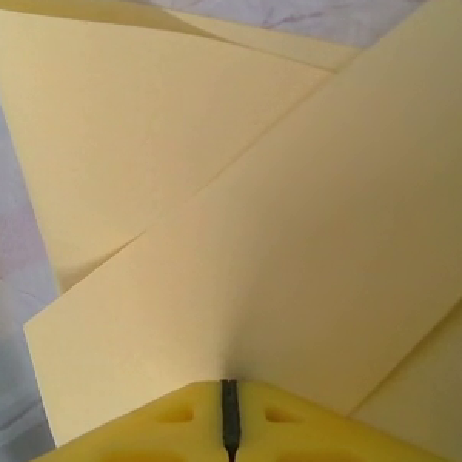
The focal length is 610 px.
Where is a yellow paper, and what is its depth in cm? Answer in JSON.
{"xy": [305, 270], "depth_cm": 7.0}
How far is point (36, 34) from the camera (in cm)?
8.0
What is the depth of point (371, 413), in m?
0.072
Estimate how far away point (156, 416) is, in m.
0.078
